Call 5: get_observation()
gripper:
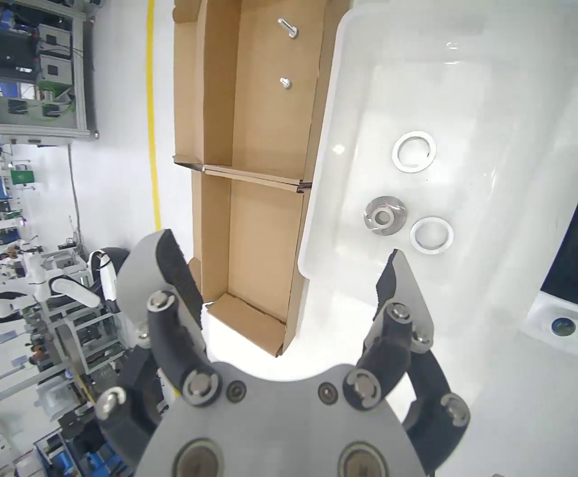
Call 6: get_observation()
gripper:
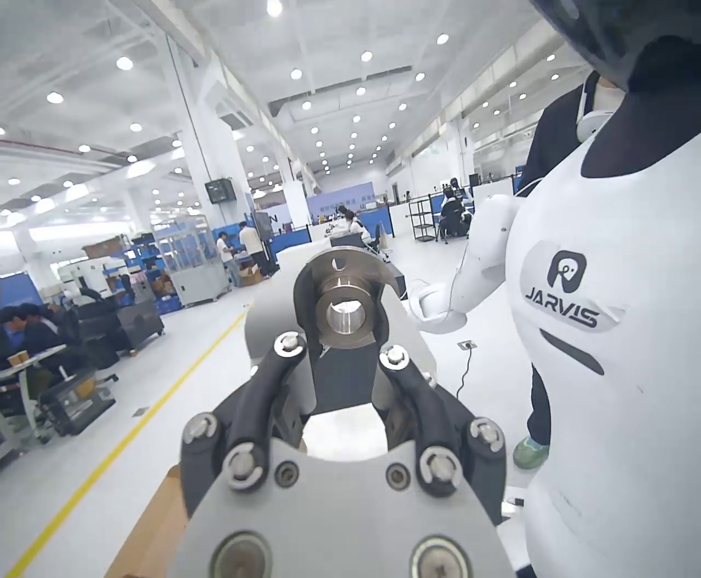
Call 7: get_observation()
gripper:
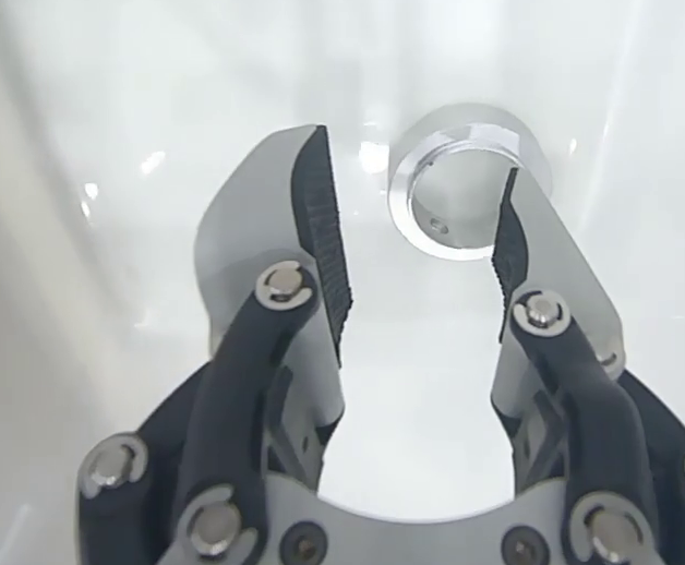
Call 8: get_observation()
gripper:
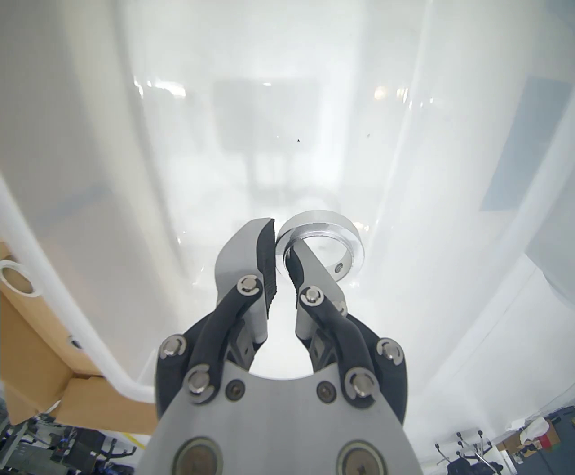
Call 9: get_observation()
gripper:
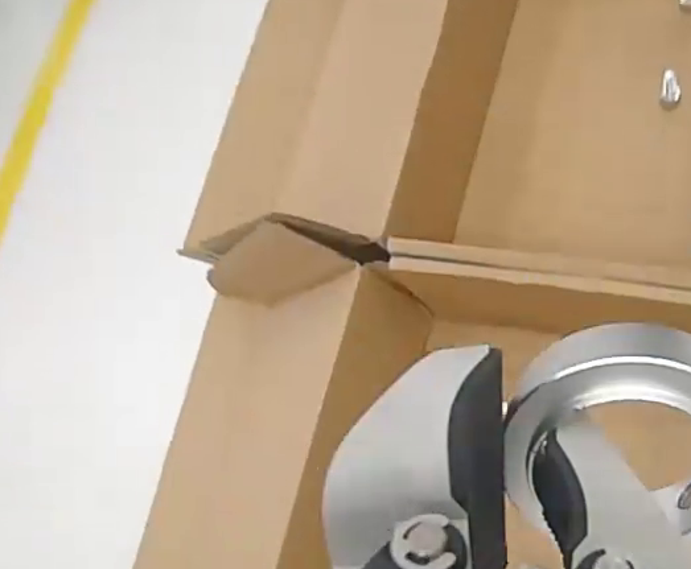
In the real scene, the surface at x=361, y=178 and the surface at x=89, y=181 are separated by 149.9 cm, point to point.
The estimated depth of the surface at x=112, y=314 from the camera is 158.3 cm.
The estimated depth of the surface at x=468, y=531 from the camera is 9.0 cm.
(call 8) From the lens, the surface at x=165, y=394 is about 6.1 cm away.
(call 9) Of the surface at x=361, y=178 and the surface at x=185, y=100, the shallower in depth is the surface at x=361, y=178.
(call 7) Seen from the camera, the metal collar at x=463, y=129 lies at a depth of 14.0 cm.
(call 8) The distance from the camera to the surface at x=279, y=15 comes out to 11.0 cm.
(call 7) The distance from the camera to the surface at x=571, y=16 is 12.6 cm.
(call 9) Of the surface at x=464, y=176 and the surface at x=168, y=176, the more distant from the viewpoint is the surface at x=168, y=176.
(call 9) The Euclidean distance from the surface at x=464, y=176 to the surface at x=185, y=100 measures 140.8 cm.
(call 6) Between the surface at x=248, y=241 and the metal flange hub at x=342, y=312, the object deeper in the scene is the surface at x=248, y=241.
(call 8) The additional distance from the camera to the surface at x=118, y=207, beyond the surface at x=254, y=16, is 4.9 cm.
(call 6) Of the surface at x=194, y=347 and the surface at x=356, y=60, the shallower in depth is the surface at x=194, y=347.
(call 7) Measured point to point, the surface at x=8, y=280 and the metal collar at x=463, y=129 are 16.1 cm apart.
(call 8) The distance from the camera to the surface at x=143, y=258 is 18.3 cm.
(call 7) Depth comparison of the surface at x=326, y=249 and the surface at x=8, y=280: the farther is the surface at x=8, y=280.
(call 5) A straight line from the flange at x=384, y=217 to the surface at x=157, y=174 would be 198.4 cm long.
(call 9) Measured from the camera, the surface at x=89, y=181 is 177.7 cm away.
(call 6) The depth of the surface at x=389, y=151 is 770.5 cm.
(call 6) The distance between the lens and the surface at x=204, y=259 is 588.6 cm.
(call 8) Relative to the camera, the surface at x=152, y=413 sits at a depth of 28.2 cm.
